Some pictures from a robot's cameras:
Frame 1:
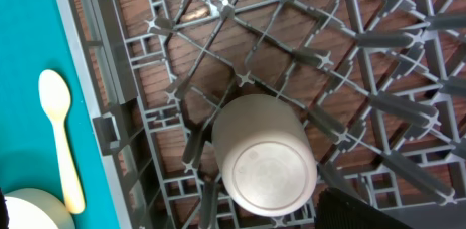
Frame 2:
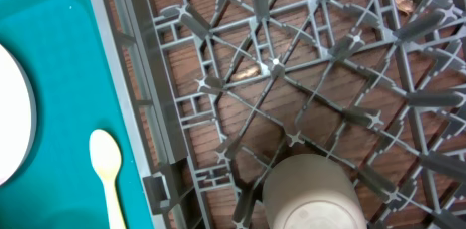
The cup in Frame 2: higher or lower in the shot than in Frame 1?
lower

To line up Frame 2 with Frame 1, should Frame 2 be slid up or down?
up

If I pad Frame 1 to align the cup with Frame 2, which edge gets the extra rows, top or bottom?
top

